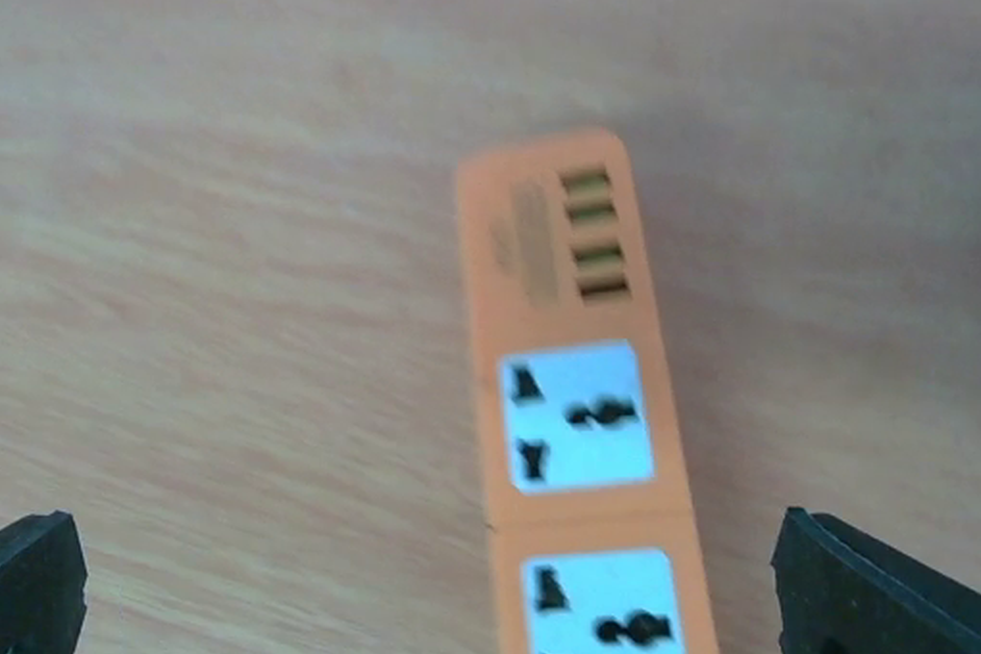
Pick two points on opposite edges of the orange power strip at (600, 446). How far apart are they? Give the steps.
Physical size ≈ 4.7 cm
Edge pixels: (482, 459), (679, 439)
Size in the image = √((679 - 482)² + (459 - 439)²) = 198 px
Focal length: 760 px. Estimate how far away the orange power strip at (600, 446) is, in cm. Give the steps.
Distance from the camera = focal length · physical size / size in the image = 760 · 4.7 / 198 = 18.0 cm
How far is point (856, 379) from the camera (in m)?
0.202
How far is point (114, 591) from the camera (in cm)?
24.0
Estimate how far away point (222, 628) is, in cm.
22.7
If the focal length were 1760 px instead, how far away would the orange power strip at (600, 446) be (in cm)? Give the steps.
Distance from the camera = focal length · physical size / size in the image = 1760 · 4.7 / 198 = 41.8 cm
